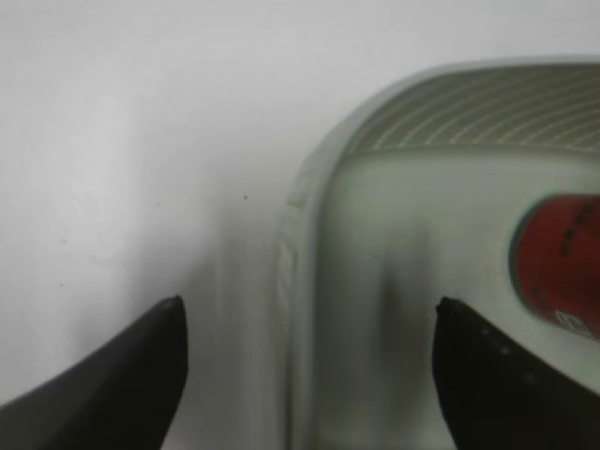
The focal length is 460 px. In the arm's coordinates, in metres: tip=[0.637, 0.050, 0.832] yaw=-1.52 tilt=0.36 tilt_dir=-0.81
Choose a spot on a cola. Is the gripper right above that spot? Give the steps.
Cola: pixel (559, 262)
Where the gripper would land: (267, 277)
Error right in the image ≈ 0.103 m
Error up in the image ≈ 0.008 m
Image right, in the arm's axes = (cos(yaw), sin(yaw)) = (cos(-1.52), sin(-1.52)) = (0.051, -0.999)
Image up, in the arm's axes = (-sin(yaw), cos(yaw)) = (0.999, 0.051)
Move = error right * image right + error up * image up = 0.103 * (0.051, -0.999) + 0.008 * (0.999, 0.051) = (0.013, -0.102) m
Goal = tip + move = (0.637, 0.050) + (0.013, -0.102) = (0.650, -0.052) m
Distance to move = sqrt(0.013^2 + (-0.102)^2) = 0.103 m
Lined up (within 0.02 m)? 0.103 >= 0.02, so no
